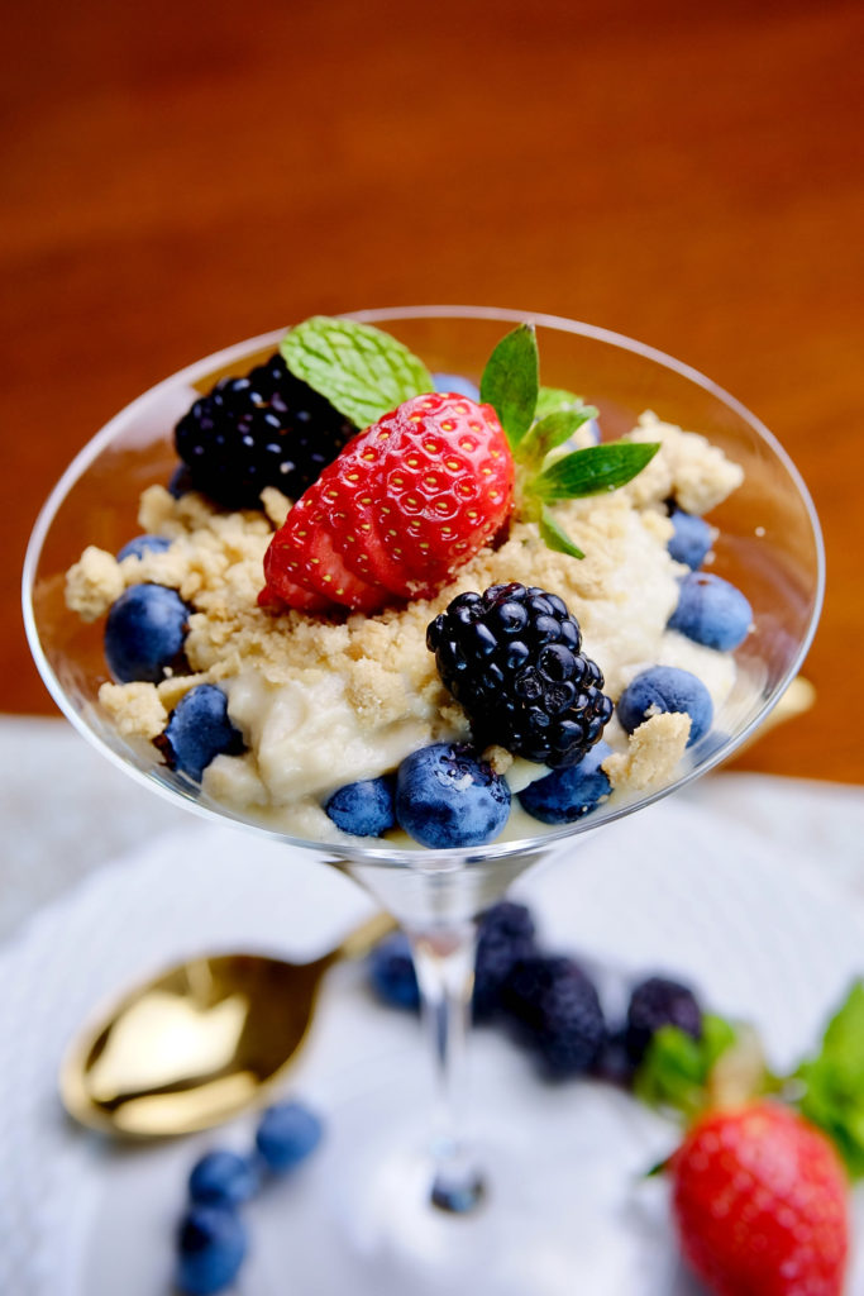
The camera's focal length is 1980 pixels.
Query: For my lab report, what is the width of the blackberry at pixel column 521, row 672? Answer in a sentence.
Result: The width across the blackberry at pixel column 521, row 672 works out to 0.017 metres.
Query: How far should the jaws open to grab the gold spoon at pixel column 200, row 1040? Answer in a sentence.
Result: For the gold spoon at pixel column 200, row 1040, the width is 0.027 metres.
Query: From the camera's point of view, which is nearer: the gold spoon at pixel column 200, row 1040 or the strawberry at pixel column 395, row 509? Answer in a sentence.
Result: From the camera's viewpoint, the closer of the gold spoon at pixel column 200, row 1040 and the strawberry at pixel column 395, row 509 is the strawberry.
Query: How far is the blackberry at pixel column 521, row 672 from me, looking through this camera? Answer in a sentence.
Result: The distance from the camera to the blackberry at pixel column 521, row 672 comes out to 0.228 metres.
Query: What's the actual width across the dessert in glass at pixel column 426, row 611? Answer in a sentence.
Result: The dessert in glass at pixel column 426, row 611 measures 0.101 metres across.
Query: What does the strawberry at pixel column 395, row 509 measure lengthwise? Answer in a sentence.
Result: The span of the strawberry at pixel column 395, row 509 along its longest direction is 0.036 metres.
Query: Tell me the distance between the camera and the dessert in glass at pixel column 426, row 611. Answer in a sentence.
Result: The camera depth at the dessert in glass at pixel column 426, row 611 is 0.248 metres.
